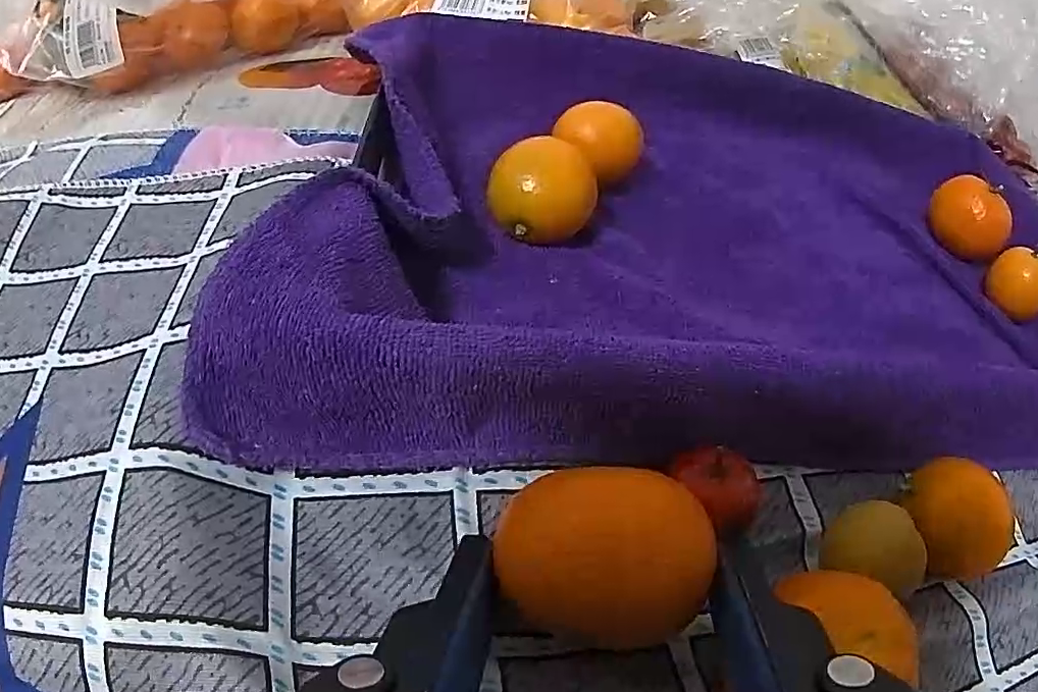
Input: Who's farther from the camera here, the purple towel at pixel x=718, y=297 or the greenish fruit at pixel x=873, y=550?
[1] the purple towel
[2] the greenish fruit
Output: [1]
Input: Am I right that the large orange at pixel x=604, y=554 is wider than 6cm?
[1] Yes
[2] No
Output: [2]
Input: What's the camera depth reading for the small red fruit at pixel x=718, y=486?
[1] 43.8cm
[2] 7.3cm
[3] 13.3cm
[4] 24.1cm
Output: [3]
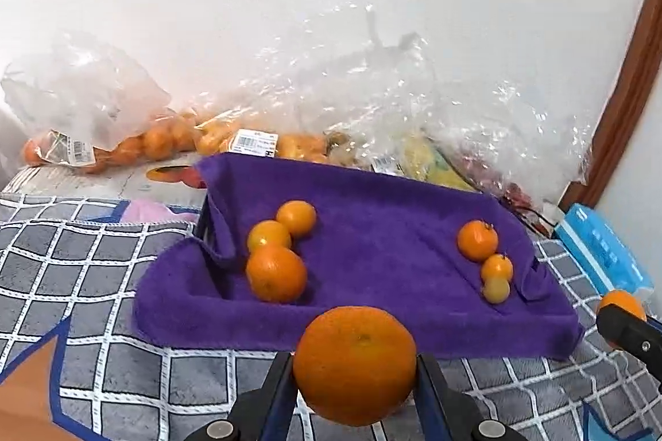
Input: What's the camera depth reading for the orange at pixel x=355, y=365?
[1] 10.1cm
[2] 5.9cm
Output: [1]
